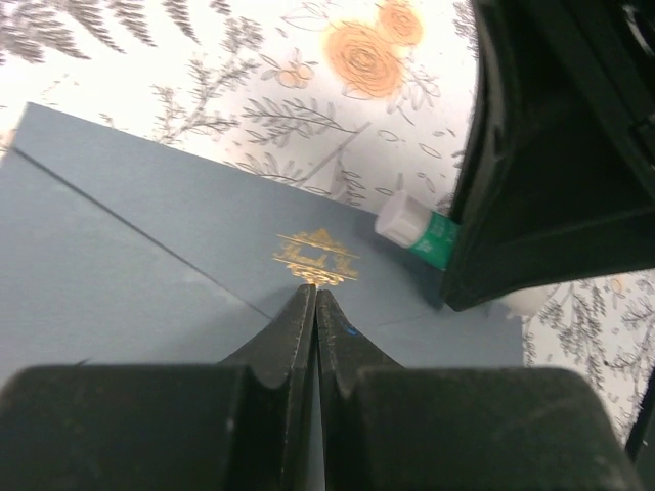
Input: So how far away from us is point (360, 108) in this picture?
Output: 19.2 centimetres
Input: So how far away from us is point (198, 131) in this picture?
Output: 15.5 centimetres
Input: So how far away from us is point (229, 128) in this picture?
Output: 16.1 centimetres
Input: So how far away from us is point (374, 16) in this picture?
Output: 21.4 centimetres
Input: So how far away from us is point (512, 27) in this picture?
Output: 8.3 centimetres
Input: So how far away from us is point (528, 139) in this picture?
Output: 10.4 centimetres
